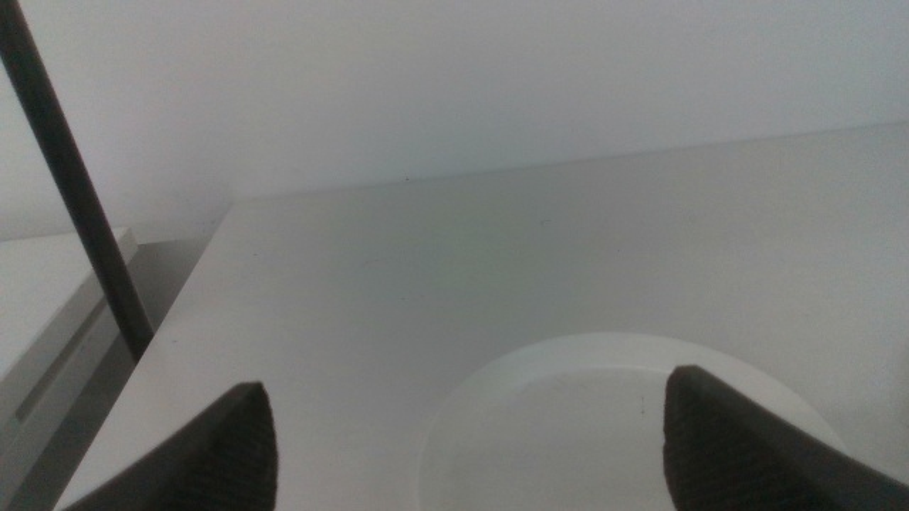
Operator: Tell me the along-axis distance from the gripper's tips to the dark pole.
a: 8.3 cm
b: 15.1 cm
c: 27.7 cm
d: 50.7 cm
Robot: c: 27.7 cm
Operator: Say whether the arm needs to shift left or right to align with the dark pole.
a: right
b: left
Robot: b: left
